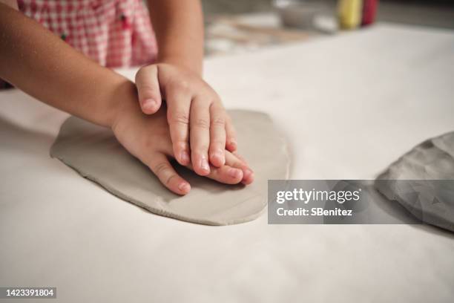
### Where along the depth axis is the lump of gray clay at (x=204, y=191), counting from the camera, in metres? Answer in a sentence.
The camera is separated from the lump of gray clay at (x=204, y=191) by 0.409 m.

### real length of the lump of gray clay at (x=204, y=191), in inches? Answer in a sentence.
Measured end to end, the lump of gray clay at (x=204, y=191) is approximately 8.5 in.

